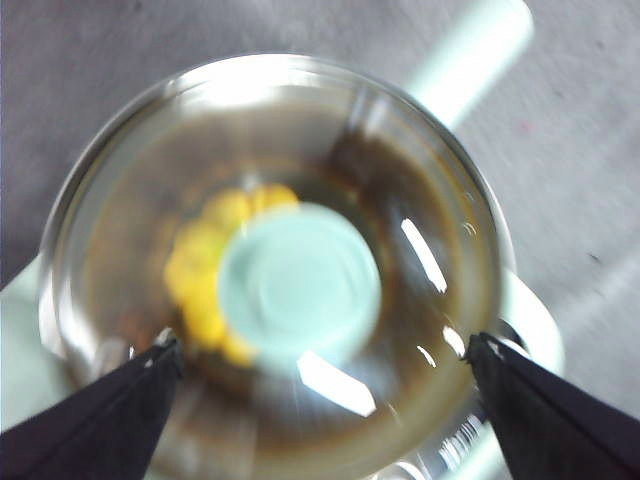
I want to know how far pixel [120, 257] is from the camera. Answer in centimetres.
Roughly 14.8cm.
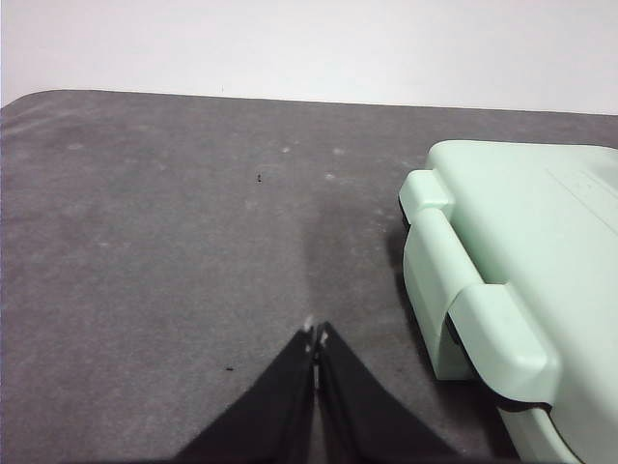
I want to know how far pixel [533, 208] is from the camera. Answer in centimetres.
Roughly 25.4cm.
